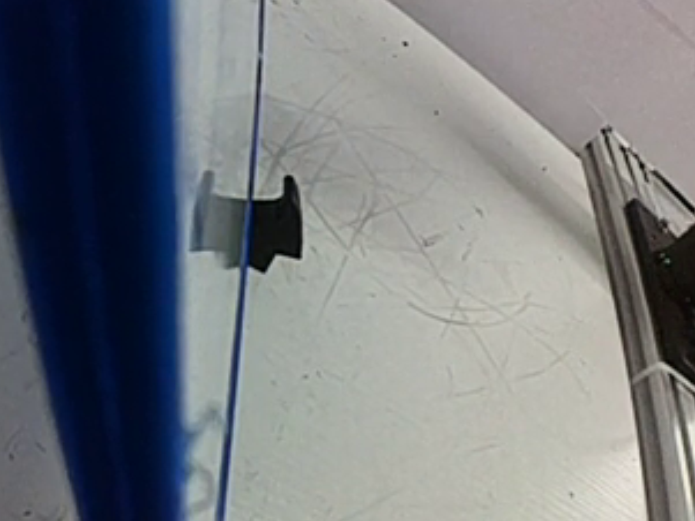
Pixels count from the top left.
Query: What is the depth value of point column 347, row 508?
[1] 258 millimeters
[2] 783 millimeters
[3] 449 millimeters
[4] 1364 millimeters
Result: 1
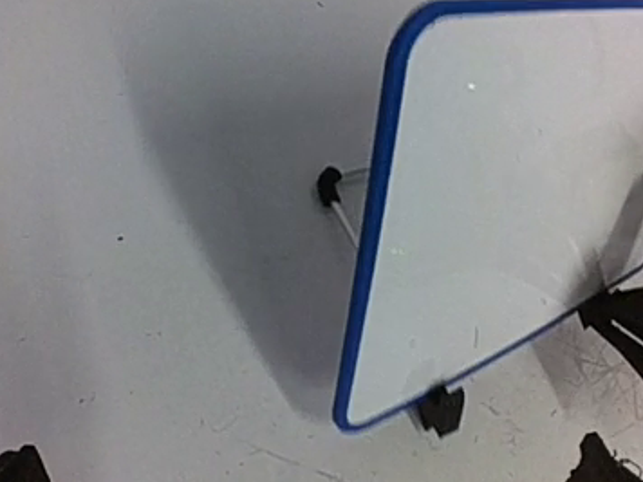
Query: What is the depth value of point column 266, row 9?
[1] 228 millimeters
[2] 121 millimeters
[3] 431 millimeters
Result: 3
